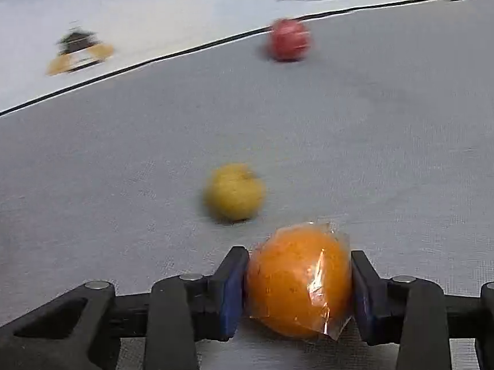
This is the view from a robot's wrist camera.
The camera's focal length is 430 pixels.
Q1. I'm about to grab the small red fruit at pixel (288, 34). How wide is it in cm?
A1. 3.0

Q2. How wide does the small yellow-green fruit at pixel (234, 189) measure in cm?
A2. 2.5

Q3. Which one is more distant from the lens: the small red fruit at pixel (288, 34) or the orange fruit at pixel (297, 277)?
A3. small red fruit

